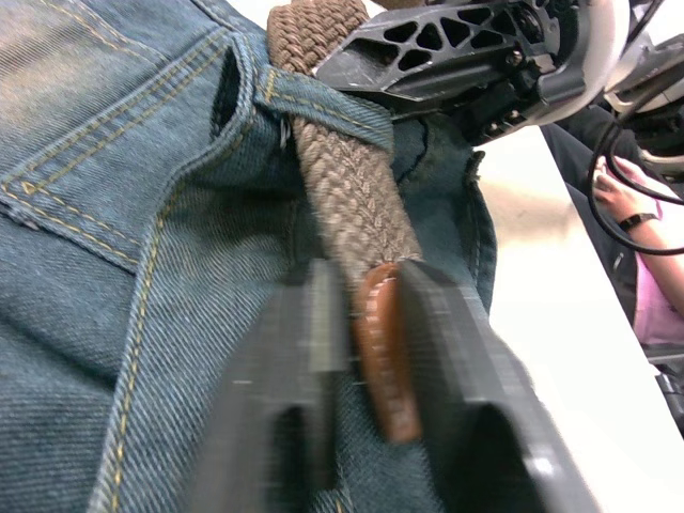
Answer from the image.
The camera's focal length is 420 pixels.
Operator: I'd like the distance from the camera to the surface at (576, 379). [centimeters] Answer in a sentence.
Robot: Relative to the camera, the surface at (576, 379) sits at a depth of 16.1 centimeters.
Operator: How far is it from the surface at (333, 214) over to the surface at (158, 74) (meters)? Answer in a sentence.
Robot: The segment joining the surface at (333, 214) and the surface at (158, 74) has a length of 0.101 meters.
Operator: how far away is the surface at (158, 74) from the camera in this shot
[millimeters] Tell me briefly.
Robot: The surface at (158, 74) sits 154 millimeters from the camera.
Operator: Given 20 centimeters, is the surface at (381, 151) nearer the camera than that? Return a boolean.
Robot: true
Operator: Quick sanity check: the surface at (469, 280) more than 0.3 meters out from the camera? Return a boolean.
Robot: false
